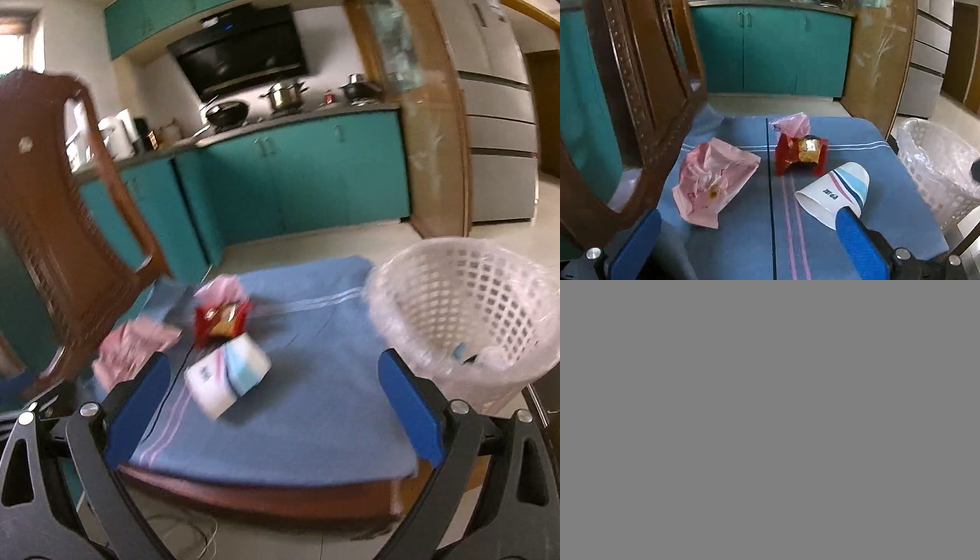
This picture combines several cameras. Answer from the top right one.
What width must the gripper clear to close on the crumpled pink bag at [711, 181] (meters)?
0.08 m.

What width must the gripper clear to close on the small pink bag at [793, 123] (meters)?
0.04 m.

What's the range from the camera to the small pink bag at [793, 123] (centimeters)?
35 cm.

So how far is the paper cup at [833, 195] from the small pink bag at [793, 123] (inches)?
6 in.

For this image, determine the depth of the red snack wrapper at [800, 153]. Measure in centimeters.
33 cm.

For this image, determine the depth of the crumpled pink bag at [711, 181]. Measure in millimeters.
271 mm.

